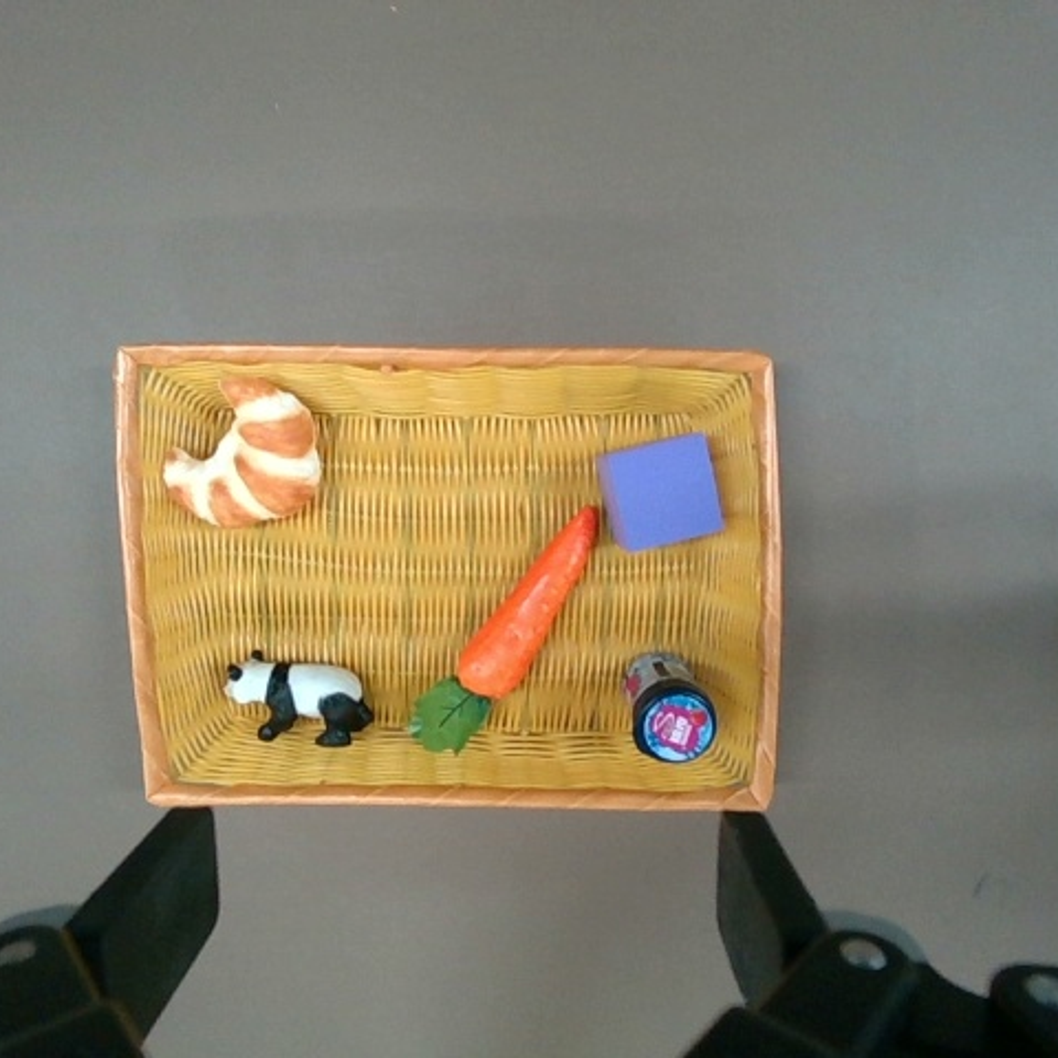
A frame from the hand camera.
how wide the yellow basket is? Reply in plain English.
Answer:
275 millimeters, roughly.
What would a ruler say the yellow basket is, lengthwise? Reply in plain English.
Answer:
396 millimeters end to end.
Tell me the distance between the camera and the yellow basket. Reply in plain English.
Answer:
Looks like 571 millimeters.
